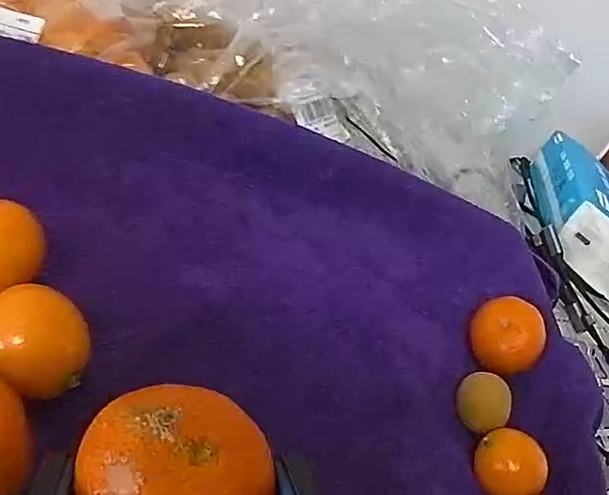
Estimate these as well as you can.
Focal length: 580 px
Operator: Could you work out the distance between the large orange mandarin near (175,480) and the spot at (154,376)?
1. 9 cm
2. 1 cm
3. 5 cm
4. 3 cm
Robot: 1
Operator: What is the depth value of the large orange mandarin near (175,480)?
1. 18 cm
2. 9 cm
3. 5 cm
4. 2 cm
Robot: 2
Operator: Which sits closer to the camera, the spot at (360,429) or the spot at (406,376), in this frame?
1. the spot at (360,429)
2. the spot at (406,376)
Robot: 1
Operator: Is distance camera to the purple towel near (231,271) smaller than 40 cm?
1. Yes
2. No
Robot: 1
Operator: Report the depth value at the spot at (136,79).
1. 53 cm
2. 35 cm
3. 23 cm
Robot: 3
